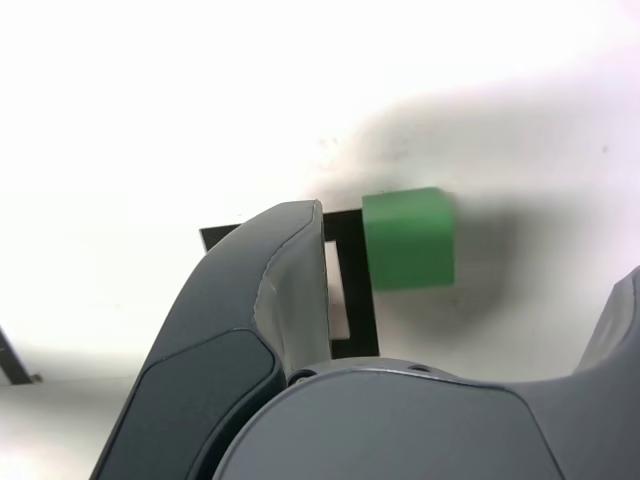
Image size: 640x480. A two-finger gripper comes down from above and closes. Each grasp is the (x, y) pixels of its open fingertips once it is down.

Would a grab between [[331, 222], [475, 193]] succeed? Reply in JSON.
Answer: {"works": true}

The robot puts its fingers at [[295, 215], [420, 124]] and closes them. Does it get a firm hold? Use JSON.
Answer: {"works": false, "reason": "slips"}

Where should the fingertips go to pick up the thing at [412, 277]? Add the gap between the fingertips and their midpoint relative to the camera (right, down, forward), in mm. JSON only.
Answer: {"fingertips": [[345, 236], [463, 224]], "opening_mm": 63, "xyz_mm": [47, -5, 212]}

